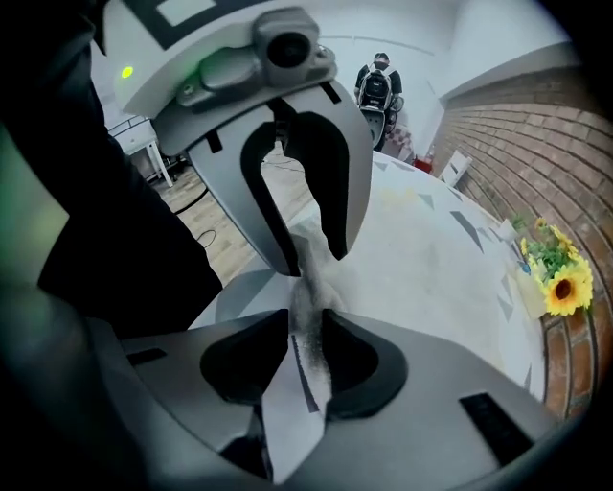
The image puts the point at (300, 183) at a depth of 1.69m.
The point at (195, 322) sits 0.10m from the camera.
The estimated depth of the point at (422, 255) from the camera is 0.16m.
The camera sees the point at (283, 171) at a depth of 1.88m.
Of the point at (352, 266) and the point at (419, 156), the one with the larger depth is the point at (419, 156).
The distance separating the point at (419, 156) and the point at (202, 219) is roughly 2.65m.
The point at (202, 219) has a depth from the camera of 1.24m.
